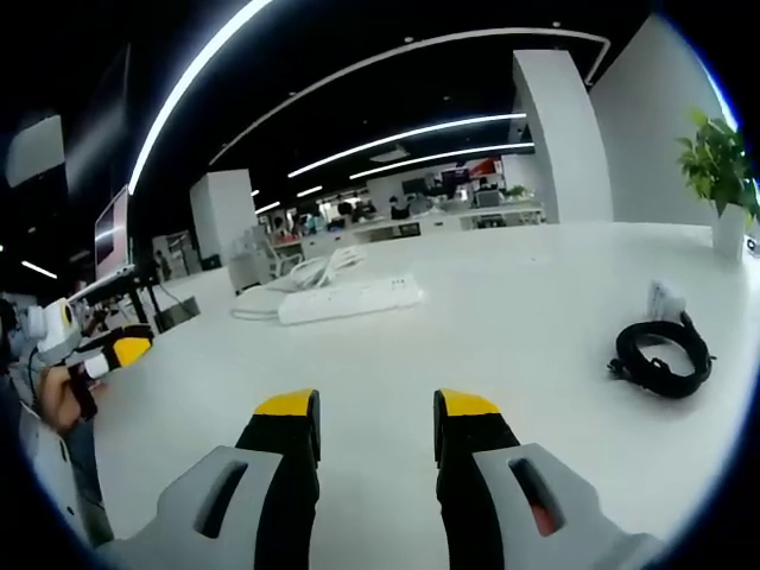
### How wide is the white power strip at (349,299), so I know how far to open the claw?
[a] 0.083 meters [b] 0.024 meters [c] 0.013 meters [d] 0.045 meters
d

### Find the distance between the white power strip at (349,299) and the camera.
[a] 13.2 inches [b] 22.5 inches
a

